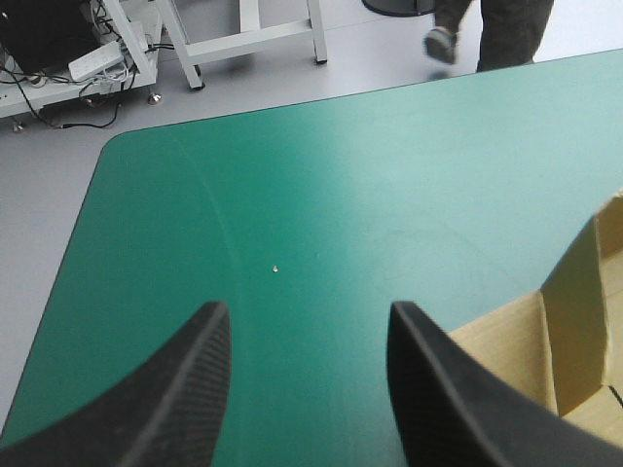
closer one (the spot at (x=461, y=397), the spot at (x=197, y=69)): spot at (x=461, y=397)
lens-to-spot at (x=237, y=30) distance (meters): 2.62
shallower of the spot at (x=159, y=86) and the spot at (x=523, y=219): spot at (x=523, y=219)
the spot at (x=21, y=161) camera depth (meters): 2.08
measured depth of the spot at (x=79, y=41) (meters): 2.32
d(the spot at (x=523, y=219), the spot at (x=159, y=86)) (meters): 2.09
